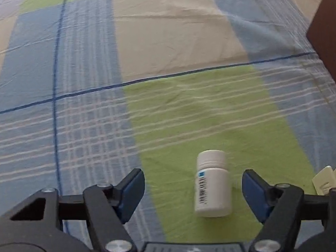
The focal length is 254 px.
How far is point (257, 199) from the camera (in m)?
0.11
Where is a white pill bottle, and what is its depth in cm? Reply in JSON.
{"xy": [212, 188], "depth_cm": 17.1}
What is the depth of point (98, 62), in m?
0.25
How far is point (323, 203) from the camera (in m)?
0.08
